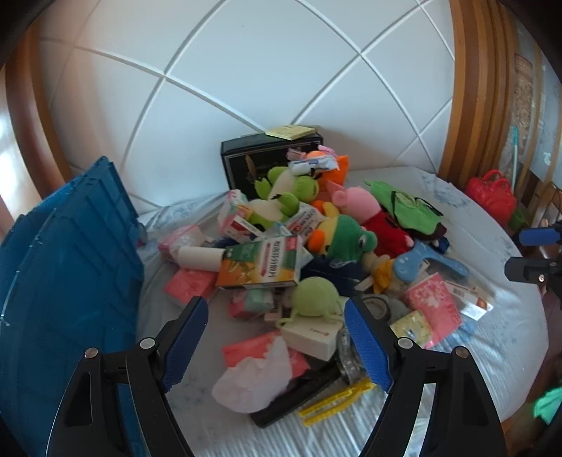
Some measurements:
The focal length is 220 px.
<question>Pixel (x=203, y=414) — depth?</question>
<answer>It's 25.9 cm away.</answer>
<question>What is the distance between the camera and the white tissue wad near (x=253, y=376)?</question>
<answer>Around 24.3 cm.</answer>
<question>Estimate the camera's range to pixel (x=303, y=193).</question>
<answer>Its depth is about 44.3 cm.</answer>
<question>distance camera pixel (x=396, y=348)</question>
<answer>Looks like 7.2 cm.</answer>
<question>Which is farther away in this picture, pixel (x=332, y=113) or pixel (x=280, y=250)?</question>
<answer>Pixel (x=332, y=113) is farther.</answer>
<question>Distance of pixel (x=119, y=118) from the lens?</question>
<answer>Looks like 46.3 cm.</answer>
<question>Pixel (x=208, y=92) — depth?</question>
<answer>Maybe 49.8 cm.</answer>
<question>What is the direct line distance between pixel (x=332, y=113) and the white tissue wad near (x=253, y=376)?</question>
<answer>I get 72.6 cm.</answer>
